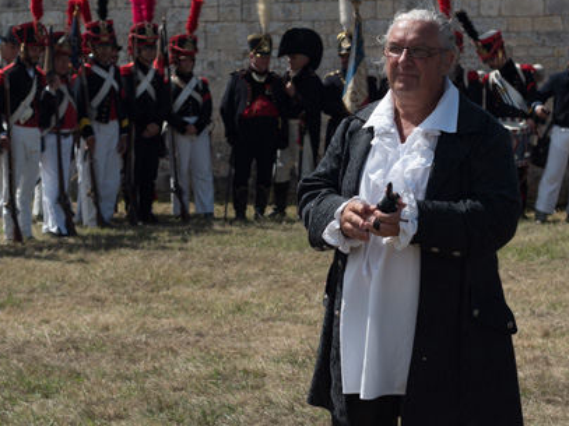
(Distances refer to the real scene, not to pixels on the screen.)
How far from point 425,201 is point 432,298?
0.24m

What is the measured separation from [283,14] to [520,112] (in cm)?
388

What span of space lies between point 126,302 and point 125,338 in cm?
120

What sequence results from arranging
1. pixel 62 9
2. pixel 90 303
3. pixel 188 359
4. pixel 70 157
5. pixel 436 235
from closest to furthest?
pixel 436 235
pixel 188 359
pixel 90 303
pixel 70 157
pixel 62 9

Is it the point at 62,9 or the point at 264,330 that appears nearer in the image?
the point at 264,330

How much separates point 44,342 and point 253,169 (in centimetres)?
893

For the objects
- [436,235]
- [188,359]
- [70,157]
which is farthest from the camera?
[70,157]

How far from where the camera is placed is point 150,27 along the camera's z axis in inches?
523

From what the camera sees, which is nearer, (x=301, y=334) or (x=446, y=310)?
(x=446, y=310)

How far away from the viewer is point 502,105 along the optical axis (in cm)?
1245

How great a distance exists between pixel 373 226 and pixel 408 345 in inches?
13.2

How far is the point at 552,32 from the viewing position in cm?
1483

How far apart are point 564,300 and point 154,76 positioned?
5.88m

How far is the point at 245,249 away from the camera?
1074cm

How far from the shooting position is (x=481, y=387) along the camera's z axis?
3.42 meters

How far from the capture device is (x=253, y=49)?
44.0ft

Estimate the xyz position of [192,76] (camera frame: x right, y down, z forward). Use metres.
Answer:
(-0.88, -1.31, 13.51)

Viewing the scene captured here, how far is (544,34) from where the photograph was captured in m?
14.9

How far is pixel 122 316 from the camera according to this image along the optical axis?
8.01 meters

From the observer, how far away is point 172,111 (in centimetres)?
1324

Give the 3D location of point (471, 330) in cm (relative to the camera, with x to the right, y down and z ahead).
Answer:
(46, 29, 346)

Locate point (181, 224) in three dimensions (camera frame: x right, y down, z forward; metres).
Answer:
(-0.94, 0.10, 12.94)

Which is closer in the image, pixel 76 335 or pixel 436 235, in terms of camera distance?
pixel 436 235
